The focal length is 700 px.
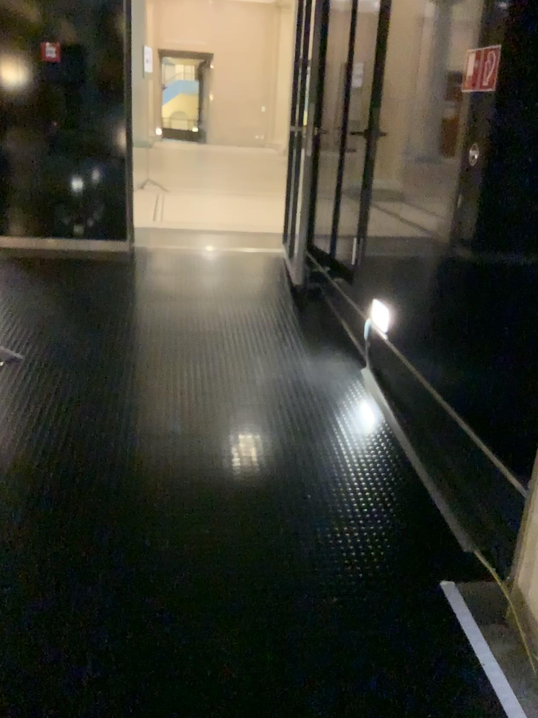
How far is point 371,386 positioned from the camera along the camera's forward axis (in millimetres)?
3606

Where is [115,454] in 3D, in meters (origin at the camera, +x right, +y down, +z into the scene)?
(-0.63, 0.39, 2.86)

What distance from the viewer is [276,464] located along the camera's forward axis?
9.42 feet

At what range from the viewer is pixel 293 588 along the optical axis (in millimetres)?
2191

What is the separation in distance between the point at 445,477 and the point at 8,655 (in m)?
1.70

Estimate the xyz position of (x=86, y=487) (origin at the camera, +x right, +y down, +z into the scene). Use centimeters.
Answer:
(-69, 48, 264)

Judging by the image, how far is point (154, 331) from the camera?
4138 mm

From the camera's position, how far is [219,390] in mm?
3473

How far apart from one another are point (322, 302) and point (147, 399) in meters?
1.91

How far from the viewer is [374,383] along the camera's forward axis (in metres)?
3.64

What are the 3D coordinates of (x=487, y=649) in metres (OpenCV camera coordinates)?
(0.68, 0.90, 2.13)

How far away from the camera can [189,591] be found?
214cm

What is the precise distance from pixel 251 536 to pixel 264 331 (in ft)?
6.71

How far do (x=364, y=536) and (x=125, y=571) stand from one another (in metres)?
0.84

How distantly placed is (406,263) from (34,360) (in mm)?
2012

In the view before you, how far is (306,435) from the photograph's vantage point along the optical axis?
310 cm

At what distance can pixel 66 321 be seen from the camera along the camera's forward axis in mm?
4229
